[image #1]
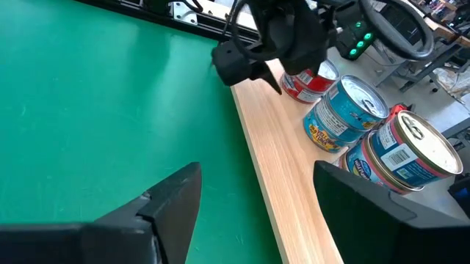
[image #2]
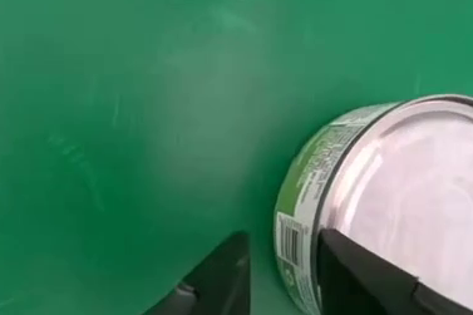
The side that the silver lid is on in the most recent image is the right.
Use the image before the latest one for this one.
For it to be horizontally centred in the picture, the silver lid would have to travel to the left.
